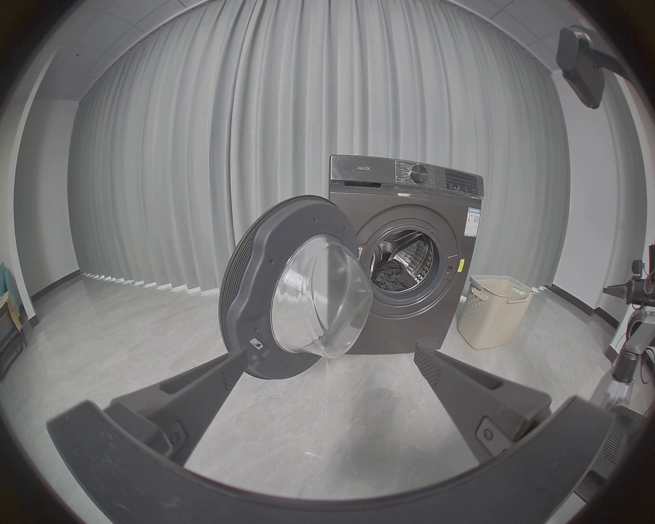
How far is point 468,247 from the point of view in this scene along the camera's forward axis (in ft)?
1.930

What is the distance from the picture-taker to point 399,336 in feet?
2.415

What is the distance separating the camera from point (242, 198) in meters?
1.053

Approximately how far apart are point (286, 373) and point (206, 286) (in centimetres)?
124.4

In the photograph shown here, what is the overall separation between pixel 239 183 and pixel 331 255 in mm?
978

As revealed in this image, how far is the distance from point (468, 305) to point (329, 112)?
1.395 meters

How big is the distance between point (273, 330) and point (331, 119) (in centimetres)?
115.7

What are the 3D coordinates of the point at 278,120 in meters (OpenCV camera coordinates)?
(-0.299, -0.885, 0.907)

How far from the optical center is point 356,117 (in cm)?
86.9

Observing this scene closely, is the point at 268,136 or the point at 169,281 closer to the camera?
the point at 268,136

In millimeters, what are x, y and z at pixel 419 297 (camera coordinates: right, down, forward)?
(385, 147, 676)

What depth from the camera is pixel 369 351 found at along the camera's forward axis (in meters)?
0.773

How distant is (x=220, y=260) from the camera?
1177 mm

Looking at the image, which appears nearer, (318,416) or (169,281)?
(318,416)

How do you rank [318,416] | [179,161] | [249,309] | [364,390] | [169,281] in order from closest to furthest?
[249,309] < [318,416] < [364,390] < [179,161] < [169,281]

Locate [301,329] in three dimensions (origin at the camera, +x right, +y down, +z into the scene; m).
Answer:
(-0.047, 0.127, 0.320)

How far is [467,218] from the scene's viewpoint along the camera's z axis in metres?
0.551

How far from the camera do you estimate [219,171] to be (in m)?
0.979

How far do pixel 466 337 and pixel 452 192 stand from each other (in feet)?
2.686

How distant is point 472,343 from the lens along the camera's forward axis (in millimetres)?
752

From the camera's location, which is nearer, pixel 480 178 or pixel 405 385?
pixel 480 178

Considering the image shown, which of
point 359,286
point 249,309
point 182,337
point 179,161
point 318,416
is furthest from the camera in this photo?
point 179,161

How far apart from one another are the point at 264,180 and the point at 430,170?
0.911 metres
